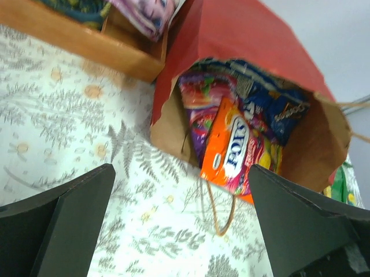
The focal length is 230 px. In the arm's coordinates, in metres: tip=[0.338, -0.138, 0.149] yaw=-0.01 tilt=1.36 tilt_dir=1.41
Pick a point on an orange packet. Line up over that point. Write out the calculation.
Orange packet: at (230, 149)
Spot straight below the gripper: (111, 201)
Error right in the image: about 0.153 m
Error up in the image: about 0.086 m
Image right, in the arm's axes = (cos(yaw), sin(yaw)) = (cos(-0.01), sin(-0.01)) = (1.000, -0.010)
Image up, in the arm's axes = (-sin(yaw), cos(yaw)) = (0.010, 1.000)
Move = error right * image right + error up * image up = 0.153 * (1.000, -0.010) + 0.086 * (0.010, 1.000) = (0.154, 0.084) m
Goal = tip + move = (0.338, -0.138) + (0.154, 0.084) = (0.492, -0.054) m
Length of the move = sqrt(0.154^2 + 0.084^2) = 0.175 m
Lined up before moving (within 0.02 m)? 0.175 >= 0.02, so no
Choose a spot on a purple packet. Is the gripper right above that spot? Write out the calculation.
Purple packet: at (199, 106)
Spot straight below the gripper: (111, 201)
Error right in the image: about 0.103 m
Error up in the image: about 0.146 m
Image right, in the arm's axes = (cos(yaw), sin(yaw)) = (cos(-0.01), sin(-0.01)) = (1.000, -0.010)
Image up, in the arm's axes = (-sin(yaw), cos(yaw)) = (0.010, 1.000)
Move = error right * image right + error up * image up = 0.103 * (1.000, -0.010) + 0.146 * (0.010, 1.000) = (0.104, 0.145) m
Goal = tip + move = (0.338, -0.138) + (0.104, 0.145) = (0.442, 0.007) m
Length of the move = sqrt(0.104^2 + 0.145^2) = 0.178 m
Lined up (within 0.02 m)? 0.178 >= 0.02, so no
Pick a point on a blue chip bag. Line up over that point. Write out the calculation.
Blue chip bag: at (277, 110)
Spot straight below the gripper: (111, 201)
Error right in the image: about 0.273 m
Error up in the image: about 0.188 m
Image right, in the arm's axes = (cos(yaw), sin(yaw)) = (cos(-0.01), sin(-0.01)) = (1.000, -0.010)
Image up, in the arm's axes = (-sin(yaw), cos(yaw)) = (0.010, 1.000)
Move = error right * image right + error up * image up = 0.273 * (1.000, -0.010) + 0.188 * (0.010, 1.000) = (0.275, 0.185) m
Goal = tip + move = (0.338, -0.138) + (0.275, 0.185) = (0.613, 0.047) m
Length of the move = sqrt(0.275^2 + 0.185^2) = 0.331 m
Lined up before moving (within 0.02 m)? 0.331 >= 0.02, so no
